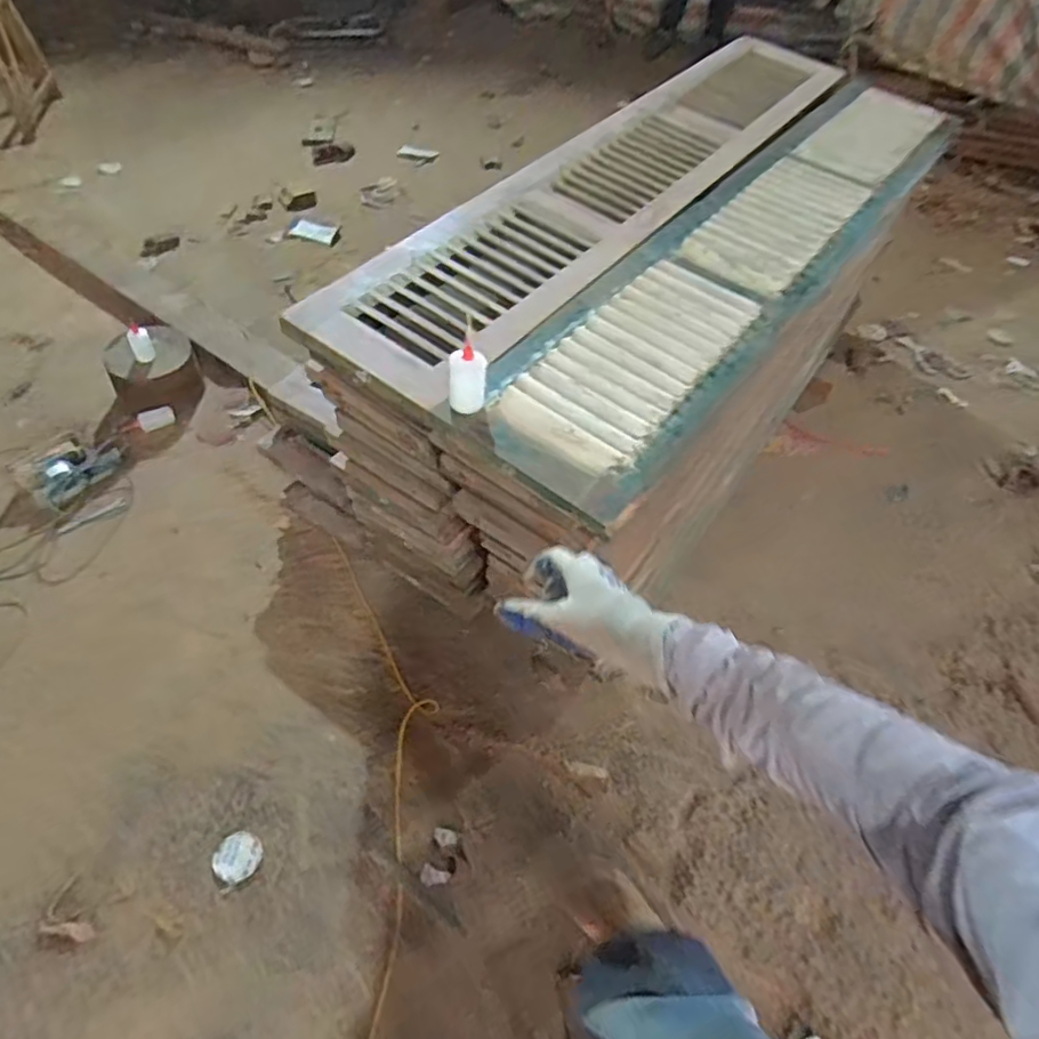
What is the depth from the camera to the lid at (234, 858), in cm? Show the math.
Opposite edges: (237, 831), (237, 885)
True span across the view ≈ 10.4 cm
Apparent span = 885 - 831 = 54 px
Focal length ≈ 680 px
Depth = focal length · true span / apparent span = 680 · 10.4 / 54 = 131.0 cm
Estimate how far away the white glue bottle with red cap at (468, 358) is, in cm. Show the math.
Opposite edges: (468, 313), (468, 415)
True span across the view ≈ 15.1 cm
Apparent span = 415 - 313 = 102 px
Depth = focal length · true span / apparent span = 680 · 15.1 / 102 = 100.7 cm
